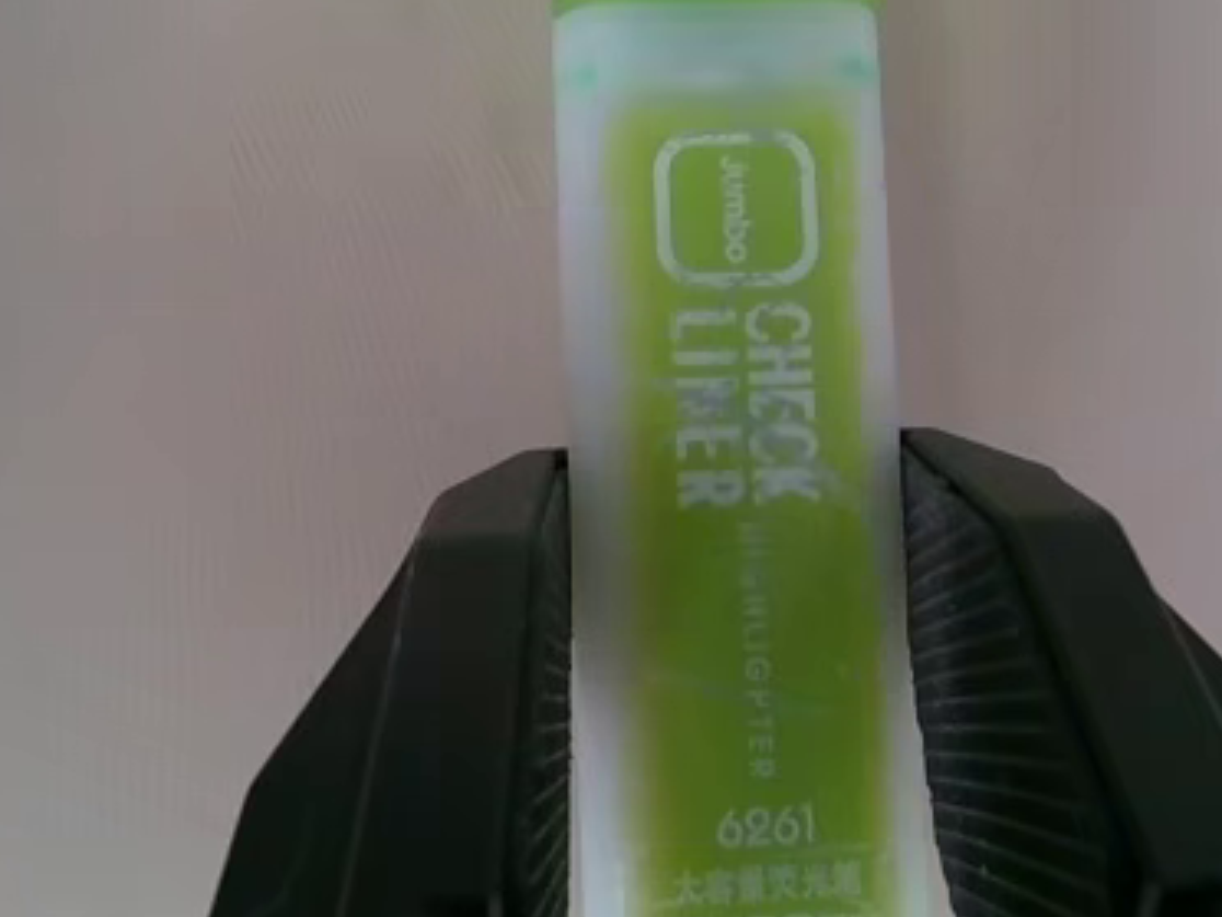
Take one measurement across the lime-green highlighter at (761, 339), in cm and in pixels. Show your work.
Actual size ≈ 2.2 cm
Edges: (570, 350), (891, 332)
Size in the image = √((891 − 570)² + (350 − 332)²) = 322 px
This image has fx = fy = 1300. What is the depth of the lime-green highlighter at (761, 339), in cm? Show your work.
Distance = focal length × actual size ÷ size in the image = 1300 × 2.2 ÷ 322 = 8.9 cm
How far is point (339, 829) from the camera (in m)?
0.060
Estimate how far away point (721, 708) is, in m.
0.087
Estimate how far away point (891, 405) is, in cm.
9.0
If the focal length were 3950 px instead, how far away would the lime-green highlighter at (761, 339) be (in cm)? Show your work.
Distance = focal length × actual size ÷ size in the image = 3950 × 2.2 ÷ 322 = 27.0 cm
